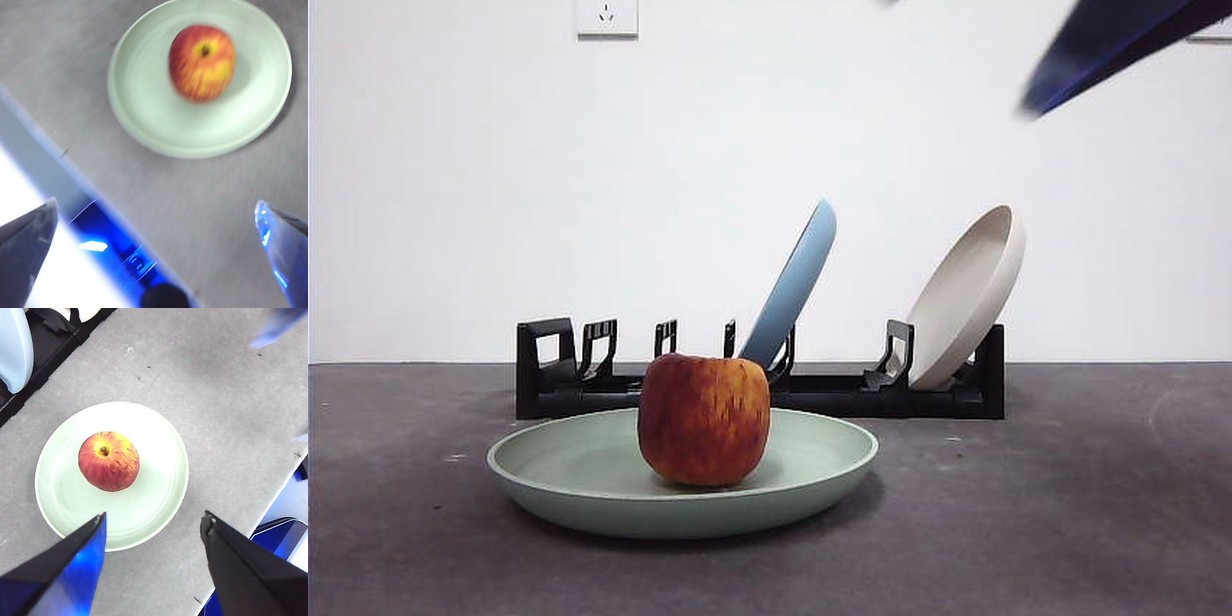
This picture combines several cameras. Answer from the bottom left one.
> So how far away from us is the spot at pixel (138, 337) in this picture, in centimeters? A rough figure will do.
47 centimeters.
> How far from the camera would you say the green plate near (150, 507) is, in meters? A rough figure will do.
0.37 meters.
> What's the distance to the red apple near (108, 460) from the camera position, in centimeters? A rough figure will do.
30 centimeters.
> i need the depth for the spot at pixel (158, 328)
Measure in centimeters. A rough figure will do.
47 centimeters.
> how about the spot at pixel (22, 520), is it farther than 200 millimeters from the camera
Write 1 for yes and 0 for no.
1
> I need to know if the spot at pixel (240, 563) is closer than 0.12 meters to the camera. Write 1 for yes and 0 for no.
1
